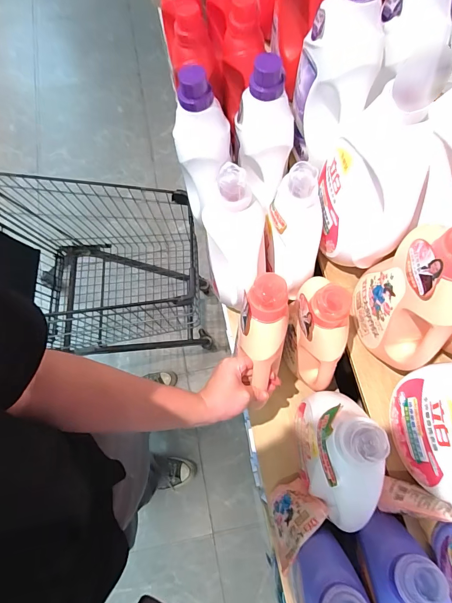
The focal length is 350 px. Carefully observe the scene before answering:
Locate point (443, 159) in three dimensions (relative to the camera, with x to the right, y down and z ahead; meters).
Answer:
(0.323, -0.211, 0.513)

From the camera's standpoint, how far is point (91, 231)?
46.57 inches

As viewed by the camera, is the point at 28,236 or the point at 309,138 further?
the point at 28,236

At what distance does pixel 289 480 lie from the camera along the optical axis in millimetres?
680

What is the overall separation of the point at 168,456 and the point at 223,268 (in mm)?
1051

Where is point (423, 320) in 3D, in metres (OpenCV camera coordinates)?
(0.268, 0.025, 0.465)

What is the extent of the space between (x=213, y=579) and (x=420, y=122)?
1.50m

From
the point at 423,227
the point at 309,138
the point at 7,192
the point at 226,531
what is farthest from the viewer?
the point at 226,531

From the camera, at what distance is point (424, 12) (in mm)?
558

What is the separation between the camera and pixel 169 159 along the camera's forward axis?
2.14 m

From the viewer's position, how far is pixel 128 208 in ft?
3.45

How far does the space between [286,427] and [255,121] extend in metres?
0.62

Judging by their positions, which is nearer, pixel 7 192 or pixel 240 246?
pixel 240 246

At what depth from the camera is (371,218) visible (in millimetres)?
522

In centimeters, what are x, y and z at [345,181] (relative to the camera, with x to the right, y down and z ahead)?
(19.0, -19.0, 55.2)

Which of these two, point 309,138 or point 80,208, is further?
point 80,208

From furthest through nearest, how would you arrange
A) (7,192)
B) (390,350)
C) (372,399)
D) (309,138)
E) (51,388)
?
(7,192) > (309,138) > (372,399) > (390,350) > (51,388)

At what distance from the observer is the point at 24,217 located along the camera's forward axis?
44.13 inches

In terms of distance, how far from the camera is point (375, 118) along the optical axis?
489 millimetres

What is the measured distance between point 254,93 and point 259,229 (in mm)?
247

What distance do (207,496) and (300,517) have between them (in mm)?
957

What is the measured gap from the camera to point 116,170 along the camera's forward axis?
74.75 inches

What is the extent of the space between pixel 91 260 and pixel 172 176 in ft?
3.58
